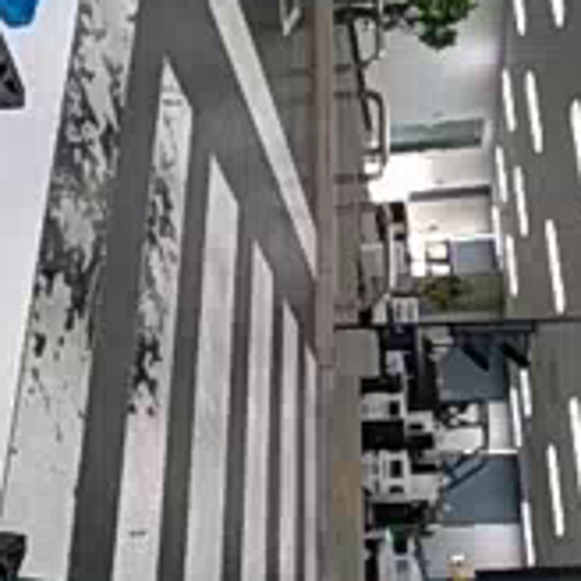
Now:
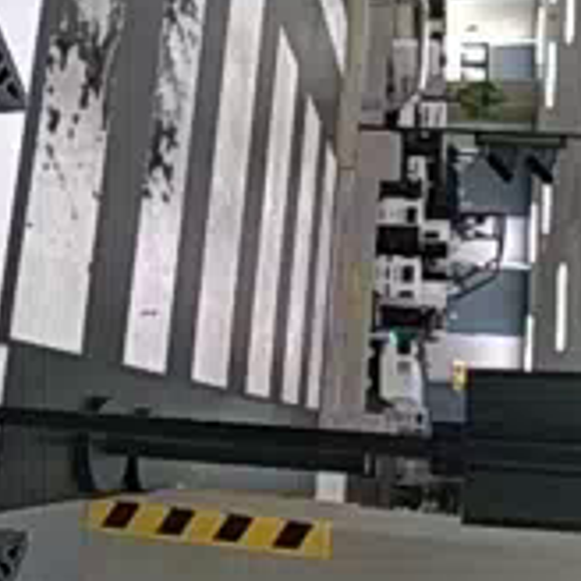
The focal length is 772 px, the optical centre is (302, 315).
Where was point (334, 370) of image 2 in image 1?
[331, 577]
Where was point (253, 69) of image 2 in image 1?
[230, 281]
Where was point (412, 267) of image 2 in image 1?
[400, 461]
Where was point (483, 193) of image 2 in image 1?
[462, 381]
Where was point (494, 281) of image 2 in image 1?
[483, 468]
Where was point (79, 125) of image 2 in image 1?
[65, 347]
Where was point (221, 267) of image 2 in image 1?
[208, 478]
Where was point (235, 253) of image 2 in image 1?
[222, 462]
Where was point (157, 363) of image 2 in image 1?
out of view
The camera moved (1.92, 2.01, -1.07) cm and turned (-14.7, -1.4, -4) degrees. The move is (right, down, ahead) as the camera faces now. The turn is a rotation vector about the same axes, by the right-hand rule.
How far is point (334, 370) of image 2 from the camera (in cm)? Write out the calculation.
Same point in image 1: (331, 577)
Lens distortion: small
Corrected for the turn = (331, 577) rotated by (14.7, 1.4, 4) degrees = (337, 372)
Shift in x = 337 - 334 = 3 px, too small to triangulate
Estimated depth ~ 700.6 cm
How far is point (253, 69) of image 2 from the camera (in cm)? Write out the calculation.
Same point in image 1: (230, 281)
Lens distortion: small
Corrected for the turn = (230, 281) rotated by (14.7, 1.4, 4) degrees = (256, 72)
Shift in x = 256 - 253 = 3 px, too small to triangulate
Estimated depth ~ 402.2 cm
